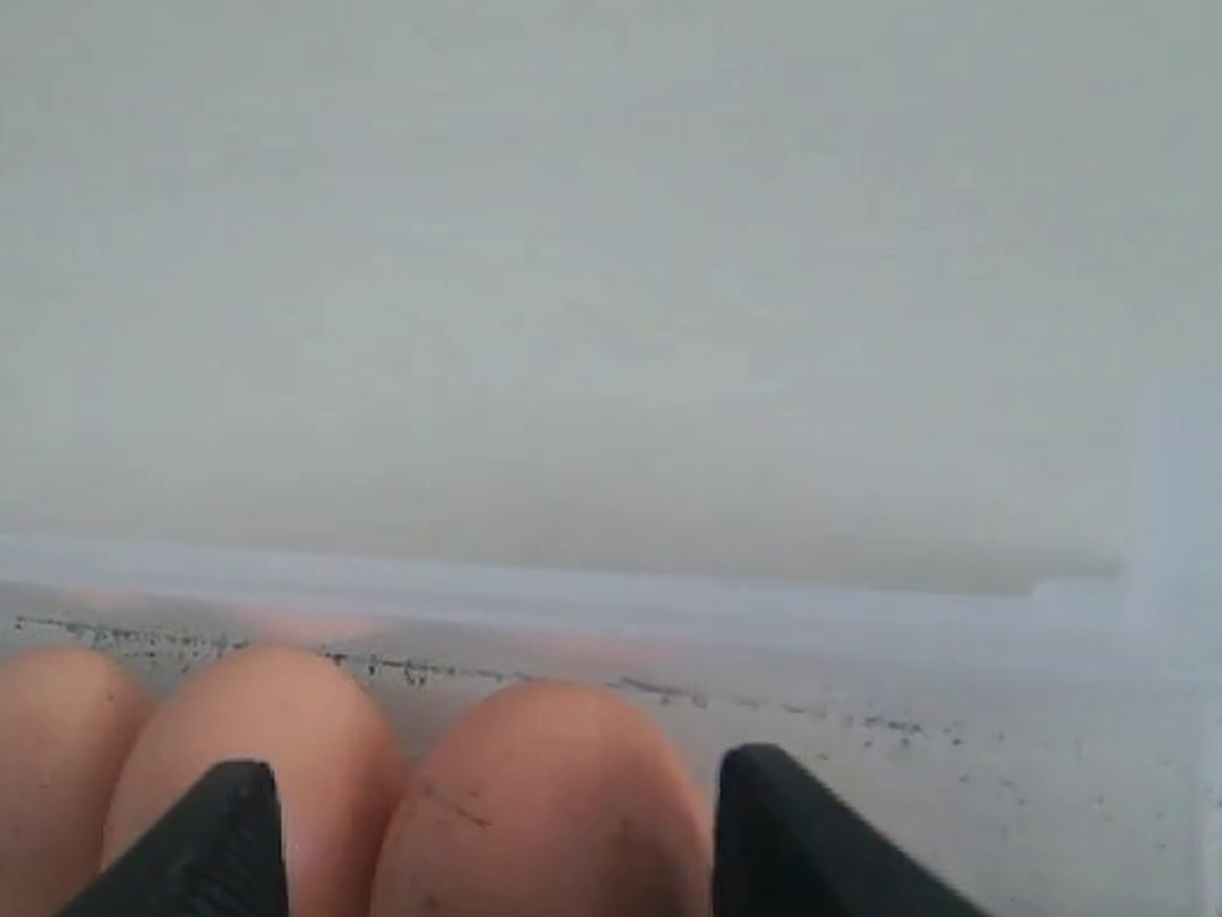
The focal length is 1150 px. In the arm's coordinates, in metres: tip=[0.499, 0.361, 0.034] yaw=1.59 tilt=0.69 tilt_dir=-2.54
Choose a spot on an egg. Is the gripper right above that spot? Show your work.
Egg: at (275, 704)
Where the gripper would land: (504, 840)
Error right in the image: about -0.036 m
Error up in the image: about 0.015 m
Image right, in the arm's axes = (cos(yaw), sin(yaw)) = (cos(1.59), sin(1.59)) = (-0.019, 1.000)
Image up, in the arm's axes = (-sin(yaw), cos(yaw)) = (-1.000, -0.019)
Move = error right * image right + error up * image up = -0.036 * (-0.019, 1.000) + 0.015 * (-1.000, -0.019) = (-0.014, -0.036) m
Target = tip + move = (0.499, 0.361) + (-0.014, -0.036) = (0.485, 0.325) m
Distance to move = sqrt((-0.014)^2 + (-0.036)^2) = 0.039 m
Lined up (within 0.02 m)? 0.039 >= 0.02, so no
